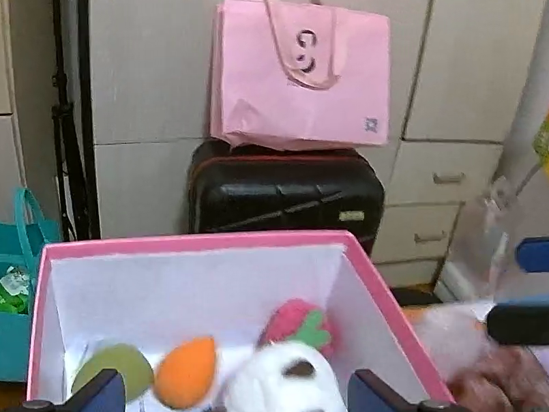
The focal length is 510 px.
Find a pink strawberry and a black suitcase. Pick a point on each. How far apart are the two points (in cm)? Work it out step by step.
Pink strawberry: at (301, 320), depth ≈ 35.1 cm
Black suitcase: at (284, 194), depth ≈ 88.5 cm
Gap across the image ≈ 16.4 cm
Depth gap = 88.5 - 35.1 = 53.4 cm
Total distance = √(gap across the image² + depth gap²) = √(16.4² + 53.4²) = 55.9 cm
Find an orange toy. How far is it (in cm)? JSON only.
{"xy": [186, 372], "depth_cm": 33.1}
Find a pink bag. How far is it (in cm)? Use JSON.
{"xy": [301, 71], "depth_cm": 85.6}
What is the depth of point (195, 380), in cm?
32.7
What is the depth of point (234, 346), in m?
0.39
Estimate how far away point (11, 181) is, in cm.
111.0
